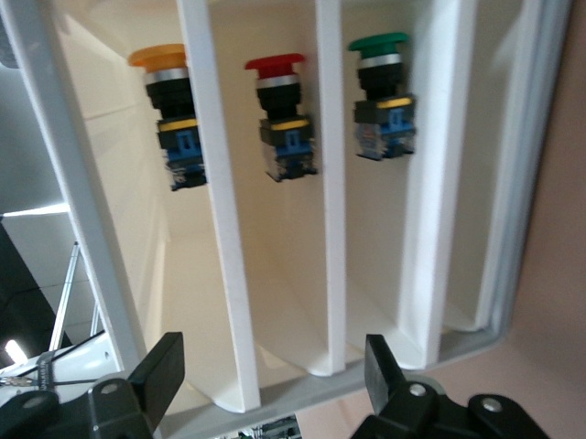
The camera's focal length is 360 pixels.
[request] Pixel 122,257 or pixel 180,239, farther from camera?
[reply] pixel 180,239
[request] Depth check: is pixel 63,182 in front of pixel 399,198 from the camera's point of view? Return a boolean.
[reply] true
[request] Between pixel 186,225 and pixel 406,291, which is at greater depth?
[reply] pixel 186,225
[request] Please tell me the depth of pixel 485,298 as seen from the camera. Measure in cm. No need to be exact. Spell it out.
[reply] twenty-nine centimetres
